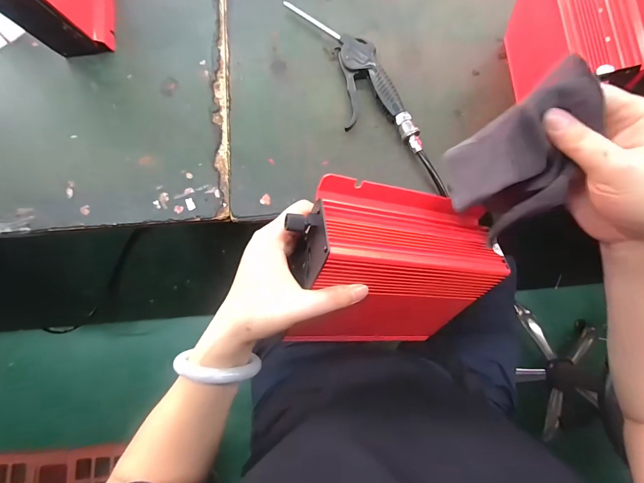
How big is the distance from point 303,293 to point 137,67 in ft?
1.384

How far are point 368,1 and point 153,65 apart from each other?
31.4 cm

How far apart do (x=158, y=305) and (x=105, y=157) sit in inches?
31.34

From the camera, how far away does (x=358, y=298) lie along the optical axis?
0.249 metres

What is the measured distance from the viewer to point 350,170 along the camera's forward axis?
43.2 centimetres

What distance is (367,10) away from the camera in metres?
0.480

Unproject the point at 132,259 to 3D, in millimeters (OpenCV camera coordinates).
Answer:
(-615, 62, 1103)

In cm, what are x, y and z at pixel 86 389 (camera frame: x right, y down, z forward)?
(-68.1, 43.2, 97.3)

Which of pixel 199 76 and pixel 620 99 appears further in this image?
pixel 199 76

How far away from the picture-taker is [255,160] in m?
0.440

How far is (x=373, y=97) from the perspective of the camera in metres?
0.443

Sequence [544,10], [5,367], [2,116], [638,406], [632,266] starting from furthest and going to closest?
[5,367] > [2,116] > [544,10] > [638,406] > [632,266]

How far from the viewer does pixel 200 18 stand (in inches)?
18.92

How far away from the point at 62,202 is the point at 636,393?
64.8 centimetres

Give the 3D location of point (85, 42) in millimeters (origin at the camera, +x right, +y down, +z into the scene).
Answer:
(-300, -253, 445)

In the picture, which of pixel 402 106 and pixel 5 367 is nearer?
pixel 402 106

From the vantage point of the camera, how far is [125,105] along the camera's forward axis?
456 mm

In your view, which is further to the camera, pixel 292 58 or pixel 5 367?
pixel 5 367

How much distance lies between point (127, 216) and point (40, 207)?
104mm

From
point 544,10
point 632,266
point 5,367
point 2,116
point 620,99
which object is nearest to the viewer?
point 620,99

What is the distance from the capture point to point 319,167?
0.435 metres

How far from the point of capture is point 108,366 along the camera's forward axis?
1.017 meters

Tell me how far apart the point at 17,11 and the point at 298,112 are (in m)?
0.332
